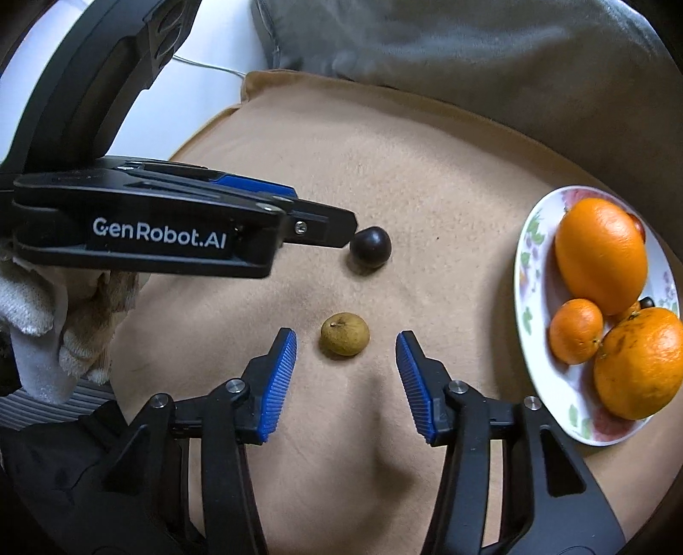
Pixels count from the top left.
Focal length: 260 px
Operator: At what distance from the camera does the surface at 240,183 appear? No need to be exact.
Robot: 13 cm
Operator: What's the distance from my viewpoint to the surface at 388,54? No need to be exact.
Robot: 19 cm
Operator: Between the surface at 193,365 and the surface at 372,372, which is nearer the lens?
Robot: The surface at 372,372
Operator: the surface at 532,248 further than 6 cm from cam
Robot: Yes
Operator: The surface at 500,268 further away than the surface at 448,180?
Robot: No
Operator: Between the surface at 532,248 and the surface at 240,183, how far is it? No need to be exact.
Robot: 18 cm
